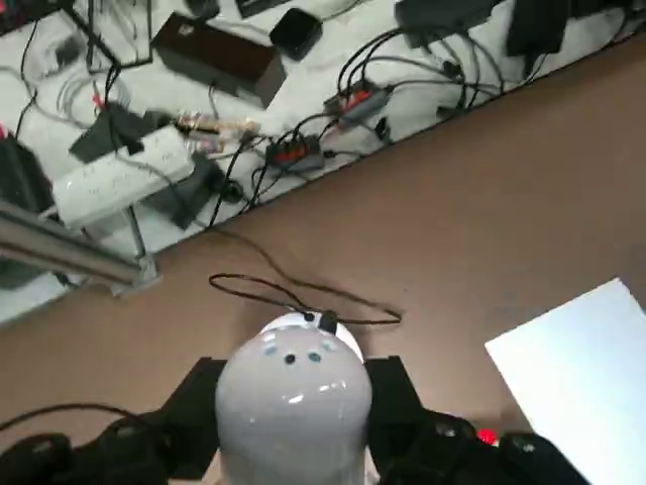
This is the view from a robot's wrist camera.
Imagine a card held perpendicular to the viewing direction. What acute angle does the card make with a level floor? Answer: 18 deg.
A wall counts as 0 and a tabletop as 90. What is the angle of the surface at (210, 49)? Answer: 88 deg.
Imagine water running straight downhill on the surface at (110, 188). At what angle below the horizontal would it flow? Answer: 6 deg.
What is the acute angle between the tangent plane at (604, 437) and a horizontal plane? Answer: 0 deg.
